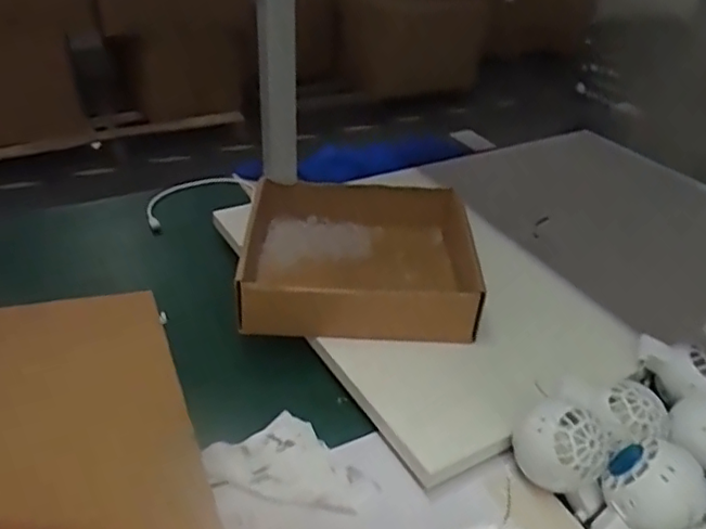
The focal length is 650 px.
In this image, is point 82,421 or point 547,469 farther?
point 82,421

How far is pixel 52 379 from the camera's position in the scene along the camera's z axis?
0.68 metres

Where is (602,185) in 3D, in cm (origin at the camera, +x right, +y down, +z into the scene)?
(36.9, -11.7, 96.2)

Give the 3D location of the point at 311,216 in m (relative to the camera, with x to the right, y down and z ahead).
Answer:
(-0.043, -0.051, 0.682)

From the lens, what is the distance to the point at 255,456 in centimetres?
47.6

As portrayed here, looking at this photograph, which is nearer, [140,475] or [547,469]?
[547,469]

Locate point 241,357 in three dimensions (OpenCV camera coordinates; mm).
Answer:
(-151, 125, 881)

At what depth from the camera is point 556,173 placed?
0.93 metres

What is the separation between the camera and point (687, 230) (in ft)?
3.31

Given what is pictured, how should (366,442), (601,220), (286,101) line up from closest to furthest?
(366,442) → (286,101) → (601,220)

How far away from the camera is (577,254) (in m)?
1.03

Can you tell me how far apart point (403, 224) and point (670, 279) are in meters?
0.58

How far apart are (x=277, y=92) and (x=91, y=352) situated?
12.73 inches

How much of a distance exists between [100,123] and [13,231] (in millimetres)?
1822

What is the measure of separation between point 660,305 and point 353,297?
28.38 inches

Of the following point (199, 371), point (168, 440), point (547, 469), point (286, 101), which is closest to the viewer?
point (547, 469)

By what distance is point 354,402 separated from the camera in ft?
1.76

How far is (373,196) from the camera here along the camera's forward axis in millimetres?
687

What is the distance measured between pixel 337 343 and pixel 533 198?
51.6 centimetres

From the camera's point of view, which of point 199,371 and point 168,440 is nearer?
point 168,440

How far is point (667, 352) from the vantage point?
0.53m

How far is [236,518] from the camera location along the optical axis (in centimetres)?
43.9

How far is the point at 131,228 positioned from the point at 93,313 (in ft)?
0.60
